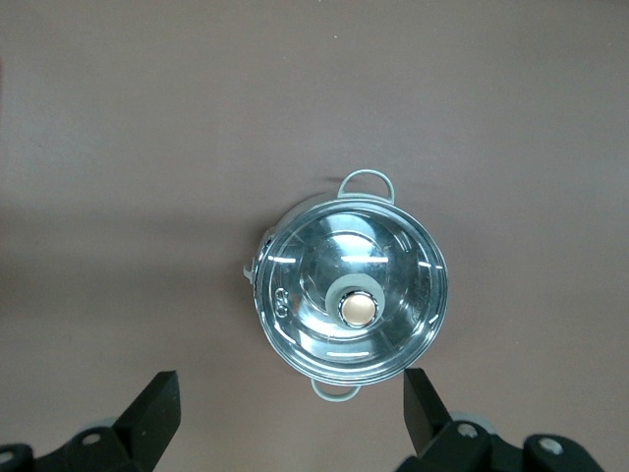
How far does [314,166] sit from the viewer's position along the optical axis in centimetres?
57.5

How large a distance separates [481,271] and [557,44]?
359 mm

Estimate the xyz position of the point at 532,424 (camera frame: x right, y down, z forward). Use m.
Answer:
(0.368, 0.320, 0.645)

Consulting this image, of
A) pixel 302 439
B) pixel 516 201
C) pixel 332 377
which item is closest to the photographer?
pixel 332 377

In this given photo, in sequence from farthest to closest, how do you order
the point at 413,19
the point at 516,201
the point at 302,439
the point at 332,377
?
1. the point at 302,439
2. the point at 516,201
3. the point at 413,19
4. the point at 332,377

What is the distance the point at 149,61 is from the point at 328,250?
1.237 feet

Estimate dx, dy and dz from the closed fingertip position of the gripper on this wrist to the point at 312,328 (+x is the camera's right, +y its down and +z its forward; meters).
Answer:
(0.004, 0.067, 0.363)

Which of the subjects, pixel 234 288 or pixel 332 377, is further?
pixel 234 288

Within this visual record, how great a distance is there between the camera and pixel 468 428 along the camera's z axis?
10.4 cm

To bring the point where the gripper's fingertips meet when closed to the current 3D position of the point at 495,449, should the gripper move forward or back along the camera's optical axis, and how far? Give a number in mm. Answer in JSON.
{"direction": "back", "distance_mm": 64}

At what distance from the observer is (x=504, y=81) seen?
0.57 m

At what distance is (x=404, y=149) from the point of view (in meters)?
0.58

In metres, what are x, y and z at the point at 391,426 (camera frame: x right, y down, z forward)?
(0.126, 0.318, 0.637)

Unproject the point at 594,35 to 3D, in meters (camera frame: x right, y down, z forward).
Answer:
(0.412, -0.300, 0.562)

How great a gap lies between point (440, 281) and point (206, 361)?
1.265ft

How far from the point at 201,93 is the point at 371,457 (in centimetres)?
64.7

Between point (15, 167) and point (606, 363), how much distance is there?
3.253 feet

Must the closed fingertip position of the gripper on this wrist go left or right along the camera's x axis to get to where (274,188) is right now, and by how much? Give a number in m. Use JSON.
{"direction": "left", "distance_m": 0.053}

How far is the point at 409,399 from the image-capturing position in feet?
0.47

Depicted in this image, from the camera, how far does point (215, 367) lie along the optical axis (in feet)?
2.01

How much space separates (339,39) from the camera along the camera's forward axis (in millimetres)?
551

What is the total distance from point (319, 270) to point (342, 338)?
101mm

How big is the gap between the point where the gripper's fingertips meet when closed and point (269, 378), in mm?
489

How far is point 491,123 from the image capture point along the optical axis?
1.885 ft

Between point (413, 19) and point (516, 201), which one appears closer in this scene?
point (413, 19)

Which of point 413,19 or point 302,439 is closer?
point 413,19

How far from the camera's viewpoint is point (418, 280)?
51.4 cm
